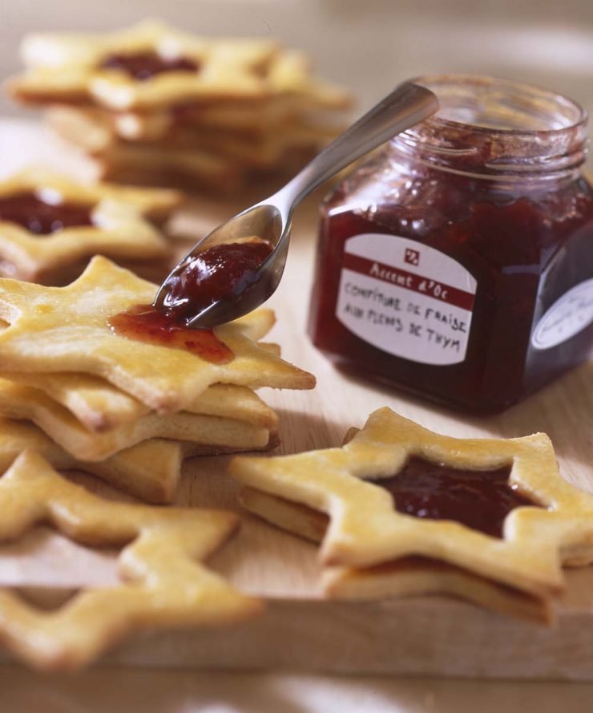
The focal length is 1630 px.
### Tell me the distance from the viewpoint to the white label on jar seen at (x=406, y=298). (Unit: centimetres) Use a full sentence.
The range from the camera to the white label on jar seen at (x=406, y=298) is 43.3 cm.

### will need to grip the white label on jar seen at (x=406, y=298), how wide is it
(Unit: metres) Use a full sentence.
A grasp on the white label on jar seen at (x=406, y=298) requires a jaw opening of about 0.040 m.

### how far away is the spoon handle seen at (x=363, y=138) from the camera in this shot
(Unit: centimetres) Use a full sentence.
Relative to the camera, the spoon handle seen at (x=363, y=138) sits at a depth of 41.9 cm.

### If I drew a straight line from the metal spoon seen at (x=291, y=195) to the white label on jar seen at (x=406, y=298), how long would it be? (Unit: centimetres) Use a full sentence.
The straight-line distance between the metal spoon seen at (x=291, y=195) and the white label on jar seen at (x=406, y=298) is 4.1 cm.

